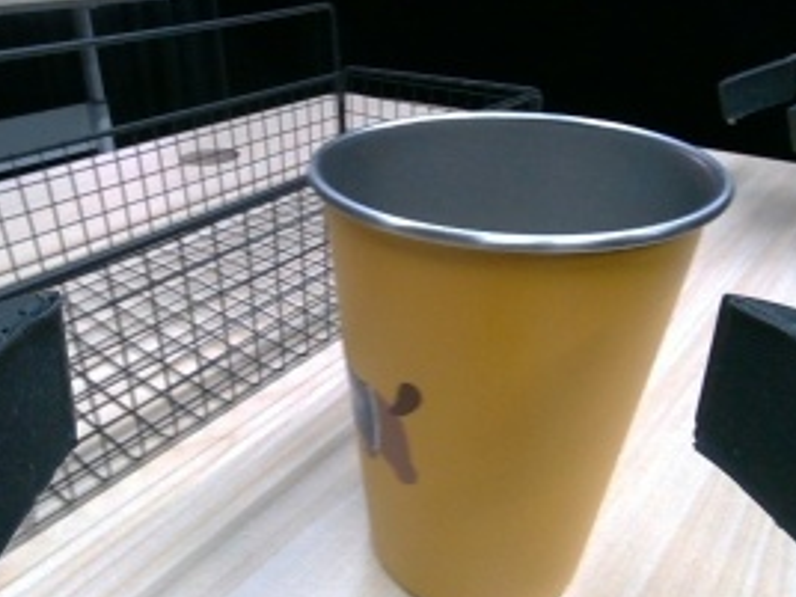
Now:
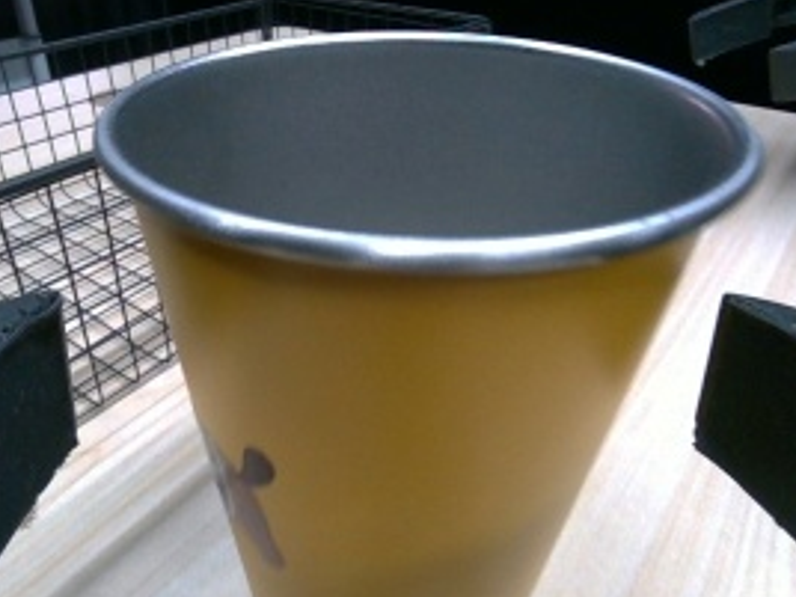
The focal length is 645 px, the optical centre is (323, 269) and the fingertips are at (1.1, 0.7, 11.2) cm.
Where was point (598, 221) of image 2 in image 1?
[626, 226]
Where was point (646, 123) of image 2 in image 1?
[655, 170]
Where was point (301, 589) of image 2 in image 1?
[427, 499]
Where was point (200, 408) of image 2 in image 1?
[359, 361]
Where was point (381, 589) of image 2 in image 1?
[488, 493]
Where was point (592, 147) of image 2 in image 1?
[622, 189]
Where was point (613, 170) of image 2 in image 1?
[639, 205]
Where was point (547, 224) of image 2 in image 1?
[593, 228]
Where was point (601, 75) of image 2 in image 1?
[624, 139]
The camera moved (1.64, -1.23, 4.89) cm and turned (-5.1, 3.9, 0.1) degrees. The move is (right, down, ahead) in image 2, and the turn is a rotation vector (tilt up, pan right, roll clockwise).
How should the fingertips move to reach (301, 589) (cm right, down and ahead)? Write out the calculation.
Same point in image 1: (427, 499)
Lens distortion: small
Without the rotation = (427, 499) rotated by (5.1, -3.9, -0.1) degrees = (381, 434)
Disparity in y = 434 − 589 = -155 px
Pixels from centre = 434 − 269 = 165 px
Depth = (focal length × move down − pixels from centre × move ahead) / disparity = (645 × (-1.23) − 165 × 4.89) / (-155) = (-793.35 − 806.85) / (-155) = -1600.2 / (-155) = 10.3 cm
Right of the camera = (x − centre x) × depth / focal length = (301 − 323) × 10.3 / 645 = -0.4 cm
Down from the camera = (y − centre y) × depth / focal length = (589 − 269) × 10.3 / 645 = 5.1 cm
Offset = (right, down, depth) − fingertips = (-0.4, 5.1, 10.3) − (1.1, 0.7, 11.2) = (-1.5, 4.4, -0.9) cm
Between the fingers? no
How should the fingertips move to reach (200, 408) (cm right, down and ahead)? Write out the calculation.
Same point in image 1: (359, 361)
Lens distortion: small
Without the rotation = (359, 361) rotated by (5.1, -3.9, -0.1) degrees = (315, 303)
Disparity in x = 315 − 200 = 115 px
Pixels from centre = 315 − 323 = -8 px
Depth = (focal length × move right − pixels from centre × move ahead) / disparity = (645 × 1.64 − (-8) × 4.89) / 115 = (1057.8 − (-39.12)) / 115 = 1096.92 / 115 = 9.5 cm
Right of the camera = (x − centre x) × depth / focal length = (200 − 323) × 9.5 / 645 = -1.8 cm
Down from the camera = (y − centre y) × depth / focal length = (408 − 269) × 9.5 / 645 = 2.0 cm
Offset = (right, down, depth) − fingertips = (-1.8, 2.0, 9.5) − (1.1, 0.7, 11.2) = (-2.9, 1.3, -1.7) cm
Between the fingers? maybe
